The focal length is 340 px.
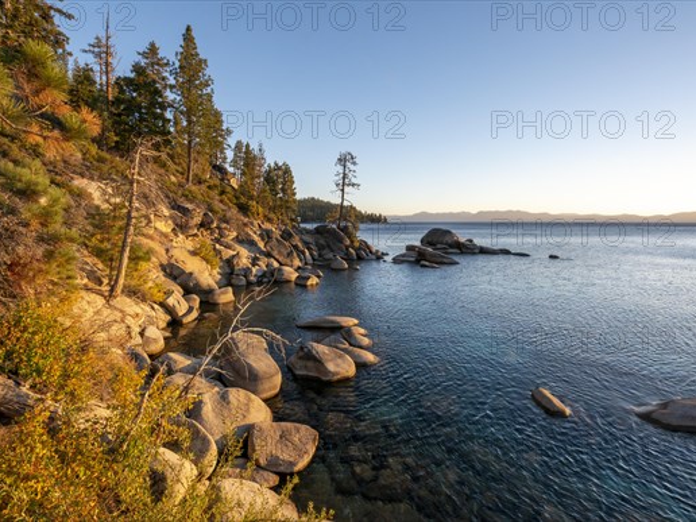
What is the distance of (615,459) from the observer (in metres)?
10.2

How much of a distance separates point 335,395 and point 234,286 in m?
21.2

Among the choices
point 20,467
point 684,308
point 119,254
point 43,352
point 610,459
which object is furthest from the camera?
point 684,308

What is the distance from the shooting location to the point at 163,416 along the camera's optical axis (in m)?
6.71

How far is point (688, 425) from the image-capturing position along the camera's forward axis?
11529 millimetres

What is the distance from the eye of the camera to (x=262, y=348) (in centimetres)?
1596

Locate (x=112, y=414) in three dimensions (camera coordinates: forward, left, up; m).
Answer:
(6.16, 4.17, -2.73)

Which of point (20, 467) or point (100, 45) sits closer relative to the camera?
point (20, 467)

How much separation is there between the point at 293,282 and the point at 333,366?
21.2m

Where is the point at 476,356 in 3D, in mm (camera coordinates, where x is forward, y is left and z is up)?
(17471, -6608, -4915)

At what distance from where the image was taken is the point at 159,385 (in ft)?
24.3

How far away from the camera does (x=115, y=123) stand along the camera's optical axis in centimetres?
3887

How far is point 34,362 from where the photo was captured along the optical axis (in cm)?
787

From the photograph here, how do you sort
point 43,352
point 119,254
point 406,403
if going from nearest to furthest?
point 43,352, point 406,403, point 119,254

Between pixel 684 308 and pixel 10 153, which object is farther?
pixel 684 308

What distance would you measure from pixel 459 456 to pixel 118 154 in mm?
44837

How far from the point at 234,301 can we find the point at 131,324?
9901 millimetres

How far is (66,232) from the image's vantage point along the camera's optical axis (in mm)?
12003

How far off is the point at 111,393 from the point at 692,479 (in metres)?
16.0

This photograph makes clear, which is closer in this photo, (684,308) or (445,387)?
(445,387)

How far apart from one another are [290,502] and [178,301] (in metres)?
16.2

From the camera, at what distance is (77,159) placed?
2634cm

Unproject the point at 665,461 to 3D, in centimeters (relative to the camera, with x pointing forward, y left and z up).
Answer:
(1012, -952, -602)
